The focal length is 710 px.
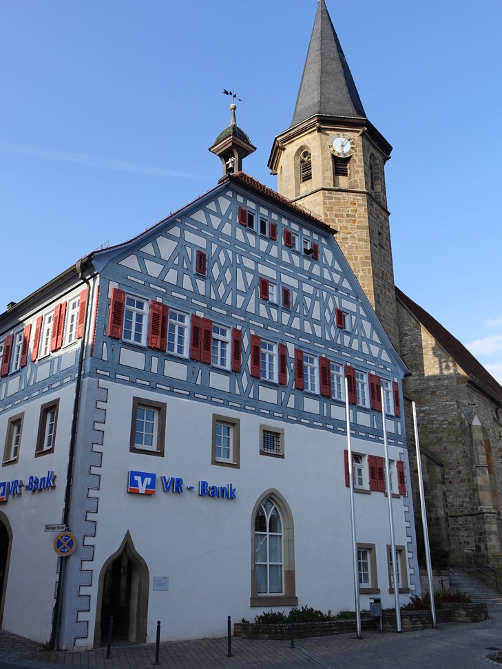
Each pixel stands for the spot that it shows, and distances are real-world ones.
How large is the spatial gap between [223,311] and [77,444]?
5810mm

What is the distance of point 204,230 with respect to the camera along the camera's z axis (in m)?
19.0

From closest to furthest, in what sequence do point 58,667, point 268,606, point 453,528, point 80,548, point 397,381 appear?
1. point 58,667
2. point 80,548
3. point 268,606
4. point 397,381
5. point 453,528

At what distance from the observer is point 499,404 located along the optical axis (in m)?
36.7

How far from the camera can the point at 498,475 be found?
3463 cm

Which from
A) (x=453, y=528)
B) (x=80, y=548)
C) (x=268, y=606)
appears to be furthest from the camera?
(x=453, y=528)

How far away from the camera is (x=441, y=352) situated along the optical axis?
108 ft

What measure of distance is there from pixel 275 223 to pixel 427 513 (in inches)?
597

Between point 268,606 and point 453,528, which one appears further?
point 453,528

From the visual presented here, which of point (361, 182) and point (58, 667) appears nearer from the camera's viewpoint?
point (58, 667)

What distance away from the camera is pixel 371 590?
20.0 m

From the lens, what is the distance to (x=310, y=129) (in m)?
33.2

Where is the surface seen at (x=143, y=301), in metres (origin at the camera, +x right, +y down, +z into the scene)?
(-2.53, -0.77, 16.81)

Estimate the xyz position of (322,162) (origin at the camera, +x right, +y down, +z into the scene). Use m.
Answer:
(3.24, -7.79, 32.37)

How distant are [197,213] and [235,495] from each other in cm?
742

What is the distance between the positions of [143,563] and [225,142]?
13329mm

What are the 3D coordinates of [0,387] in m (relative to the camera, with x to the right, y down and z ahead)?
(-6.76, 1.42, 19.20)

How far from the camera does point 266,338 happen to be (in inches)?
779

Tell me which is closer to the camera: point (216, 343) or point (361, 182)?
point (216, 343)

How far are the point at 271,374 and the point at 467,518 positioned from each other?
48.5 ft

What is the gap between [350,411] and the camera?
71.5 feet

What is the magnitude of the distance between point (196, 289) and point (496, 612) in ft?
47.4

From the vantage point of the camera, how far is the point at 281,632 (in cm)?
1510
